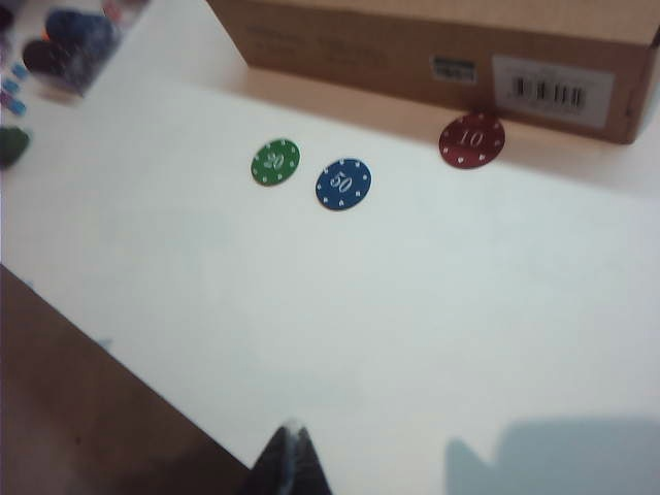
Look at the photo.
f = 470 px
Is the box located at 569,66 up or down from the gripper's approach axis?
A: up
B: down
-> A: up
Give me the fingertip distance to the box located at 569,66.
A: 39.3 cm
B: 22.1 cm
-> B: 22.1 cm
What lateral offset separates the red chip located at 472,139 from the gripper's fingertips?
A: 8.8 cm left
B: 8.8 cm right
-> B: 8.8 cm right
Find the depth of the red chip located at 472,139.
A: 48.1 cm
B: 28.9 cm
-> B: 28.9 cm
